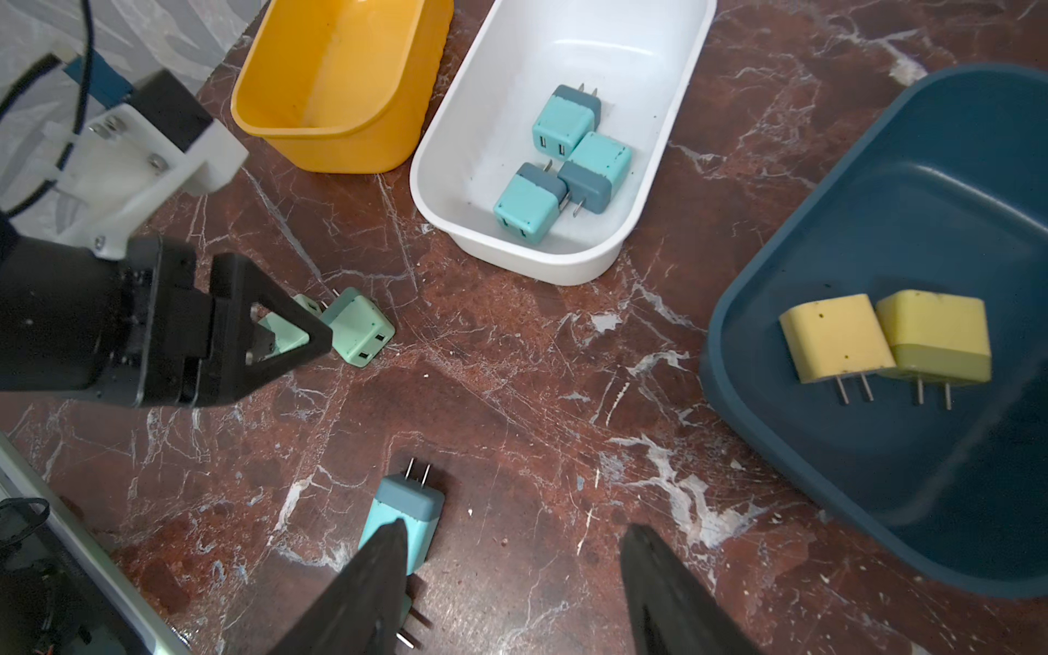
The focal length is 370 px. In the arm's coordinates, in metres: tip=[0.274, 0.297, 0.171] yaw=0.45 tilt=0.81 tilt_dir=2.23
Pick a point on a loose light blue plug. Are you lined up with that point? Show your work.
Loose light blue plug: at (421, 511)
Going straight down, the gripper lands at: (564, 494)
Gap right in the image ≈ -0.088 m
Gap up in the image ≈ -0.011 m
Image right, in the arm's axes = (cos(yaw), sin(yaw)) = (cos(0.45), sin(0.45)) = (0.900, 0.435)
Image up, in the arm's axes = (-sin(yaw), cos(yaw)) = (-0.435, 0.900)
Move = gap right * image right + gap up * image up = -0.088 * (0.900, 0.435) + (-0.011) * (-0.435, 0.900) = (-0.074, -0.048) m
New position = tip + move = (0.274, 0.297) + (-0.074, -0.048) = (0.200, 0.249) m
Distance to move = sqrt((-0.074)^2 + (-0.048)^2) = 0.088 m
Lined up (within 0.02 m)? 0.088 >= 0.02, so no
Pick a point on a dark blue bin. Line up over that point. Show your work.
Dark blue bin: at (906, 511)
Going straight down, the gripper lands at: (564, 494)
Gap right in the image ≈ 0.191 m
Gap up in the image ≈ -0.005 m
Image right, in the arm's axes = (cos(yaw), sin(yaw)) = (cos(0.45), sin(0.45)) = (0.900, 0.435)
Image up, in the arm's axes = (-sin(yaw), cos(yaw)) = (-0.435, 0.900)
Move = gap right * image right + gap up * image up = 0.191 * (0.900, 0.435) + (-0.005) * (-0.435, 0.900) = (0.174, 0.079) m
New position = tip + move = (0.274, 0.297) + (0.174, 0.079) = (0.448, 0.376) m
Distance to move = sqrt(0.174^2 + 0.079^2) = 0.191 m
Lined up before moving (within 0.02 m)? 0.191 >= 0.02, so no
